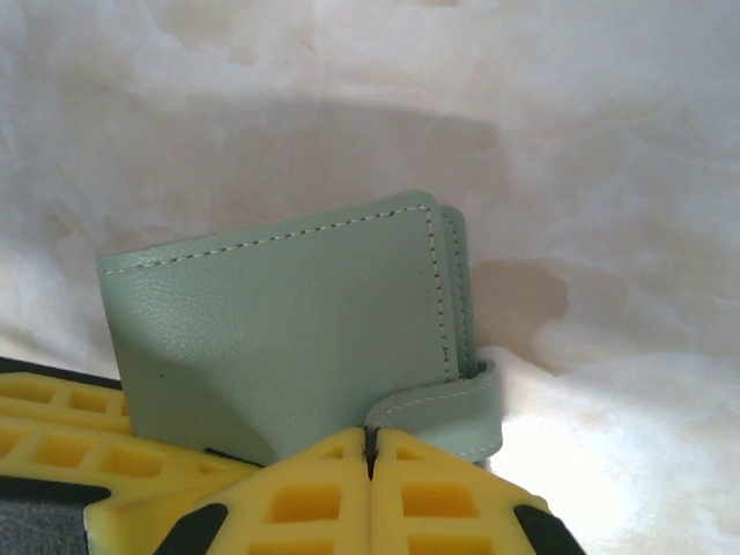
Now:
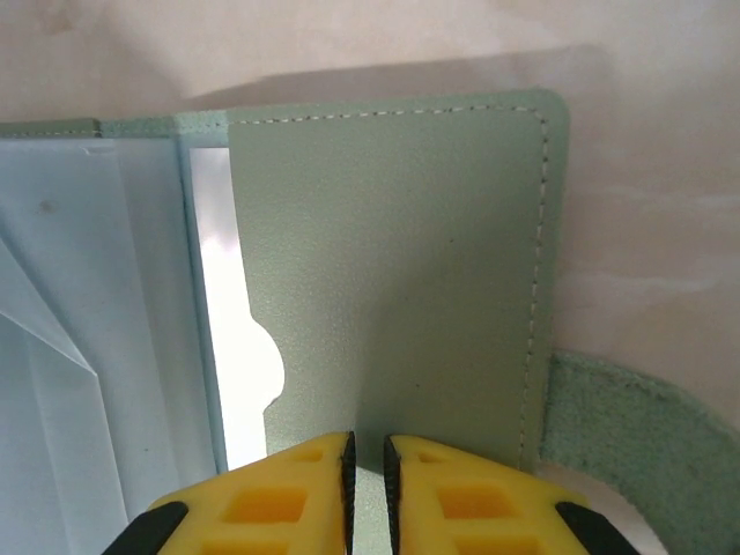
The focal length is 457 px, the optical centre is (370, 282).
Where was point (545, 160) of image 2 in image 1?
moved
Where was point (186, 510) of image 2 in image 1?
on the gripper
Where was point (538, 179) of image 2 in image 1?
moved
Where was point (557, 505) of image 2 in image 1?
on the gripper
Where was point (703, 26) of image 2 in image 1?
out of view
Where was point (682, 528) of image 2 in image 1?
out of view
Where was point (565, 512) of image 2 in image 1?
on the gripper
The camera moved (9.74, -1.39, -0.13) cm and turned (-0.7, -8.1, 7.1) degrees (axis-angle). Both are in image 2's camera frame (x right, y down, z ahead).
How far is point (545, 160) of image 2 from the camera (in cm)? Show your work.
In image 1: it moved, so can't triangulate
Estimated depth ≈ 6.5 cm
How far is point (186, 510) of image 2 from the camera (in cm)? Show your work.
In image 1: it moves with the camera, so can't triangulate
Estimated depth ≈ 6.2 cm
